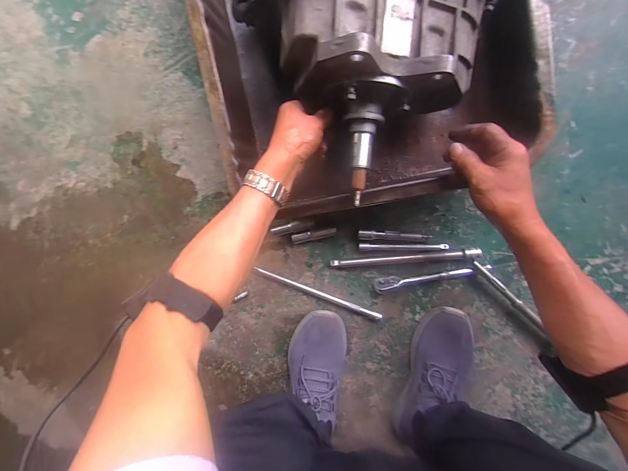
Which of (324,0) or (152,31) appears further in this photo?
(152,31)

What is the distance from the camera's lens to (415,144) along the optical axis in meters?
0.48

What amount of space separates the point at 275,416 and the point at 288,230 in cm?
37.3

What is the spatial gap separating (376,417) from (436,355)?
7.71 inches

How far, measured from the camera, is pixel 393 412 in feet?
1.85

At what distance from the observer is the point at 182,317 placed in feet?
0.79

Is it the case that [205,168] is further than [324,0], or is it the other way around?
[205,168]

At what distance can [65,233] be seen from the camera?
0.59 m

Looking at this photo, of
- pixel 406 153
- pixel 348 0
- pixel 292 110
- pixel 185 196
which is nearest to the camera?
pixel 348 0

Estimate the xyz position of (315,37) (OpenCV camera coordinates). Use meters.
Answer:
(0.002, -0.201, 0.296)

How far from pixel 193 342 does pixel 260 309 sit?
0.33 m

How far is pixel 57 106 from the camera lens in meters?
0.55

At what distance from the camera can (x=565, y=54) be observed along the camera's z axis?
17.10 inches

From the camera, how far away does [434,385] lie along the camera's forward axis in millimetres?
464

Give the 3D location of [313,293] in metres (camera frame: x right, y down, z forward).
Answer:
(-0.001, 0.110, 0.549)

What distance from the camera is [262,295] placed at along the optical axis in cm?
56.1

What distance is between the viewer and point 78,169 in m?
0.56

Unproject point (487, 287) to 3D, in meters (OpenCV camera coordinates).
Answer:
(0.300, 0.090, 0.504)

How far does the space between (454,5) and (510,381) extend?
23.40 inches

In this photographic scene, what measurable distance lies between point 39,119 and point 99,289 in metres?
0.34

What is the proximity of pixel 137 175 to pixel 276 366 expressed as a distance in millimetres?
451

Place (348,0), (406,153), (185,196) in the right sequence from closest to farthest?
(348,0), (406,153), (185,196)

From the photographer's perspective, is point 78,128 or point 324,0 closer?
point 324,0
